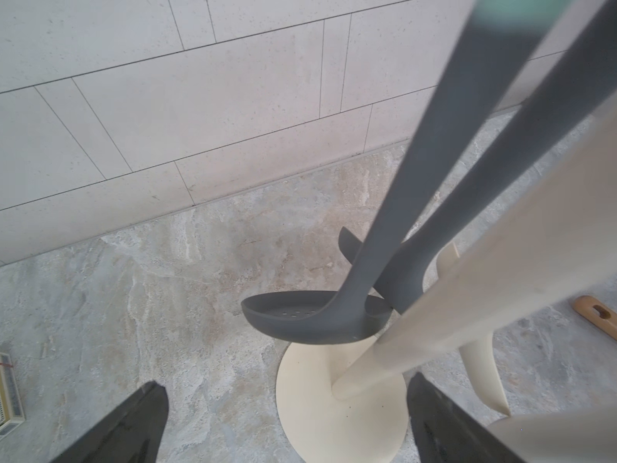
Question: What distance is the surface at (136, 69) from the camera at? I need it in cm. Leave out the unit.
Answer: 29.0

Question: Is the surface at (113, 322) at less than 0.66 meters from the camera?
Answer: Yep

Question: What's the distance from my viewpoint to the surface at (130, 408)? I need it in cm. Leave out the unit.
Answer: 7.1

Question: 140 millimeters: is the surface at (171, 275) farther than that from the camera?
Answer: Yep

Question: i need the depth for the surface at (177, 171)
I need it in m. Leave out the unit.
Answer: 0.386

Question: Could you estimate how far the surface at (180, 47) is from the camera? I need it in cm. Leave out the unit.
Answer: 29.2

